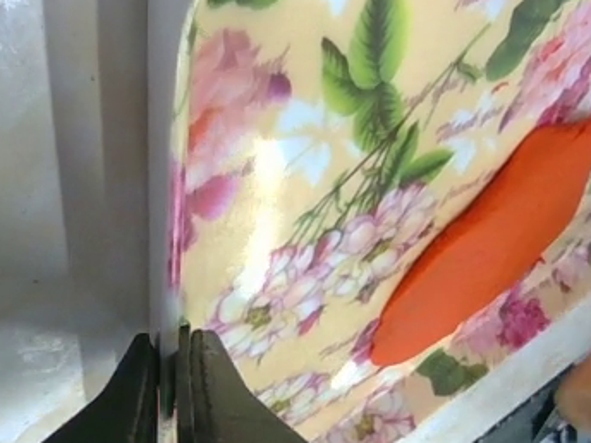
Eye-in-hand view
The point at (179, 222) has a depth from the camera of 12.4 centimeters.
The depth of the point at (550, 340) exceeds that of the point at (115, 213) by 31.4 centimeters.
Along the camera's viewing axis, the point at (394, 136) is 16.3 centimeters out.
The camera sees the point at (16, 299) at a depth of 11.5 centimeters.
